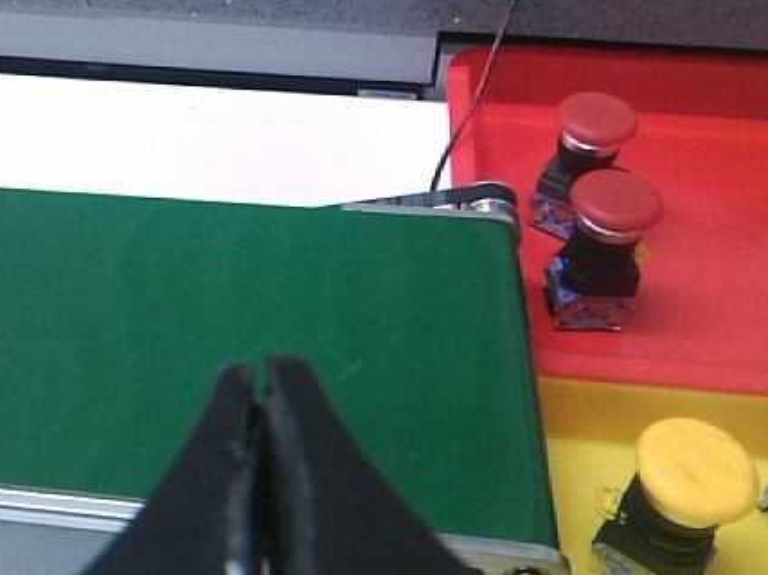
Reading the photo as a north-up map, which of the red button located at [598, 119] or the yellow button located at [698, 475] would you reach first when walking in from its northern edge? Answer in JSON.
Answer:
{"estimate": "the red button"}
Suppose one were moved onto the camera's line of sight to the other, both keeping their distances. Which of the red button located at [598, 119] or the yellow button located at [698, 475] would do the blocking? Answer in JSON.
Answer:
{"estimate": "the yellow button"}
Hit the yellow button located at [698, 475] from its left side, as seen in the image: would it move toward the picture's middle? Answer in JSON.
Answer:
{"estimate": "no"}
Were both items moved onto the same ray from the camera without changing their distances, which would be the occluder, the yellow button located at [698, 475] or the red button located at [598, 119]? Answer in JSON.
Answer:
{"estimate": "the yellow button"}
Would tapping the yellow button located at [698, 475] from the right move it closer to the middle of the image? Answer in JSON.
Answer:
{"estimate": "yes"}
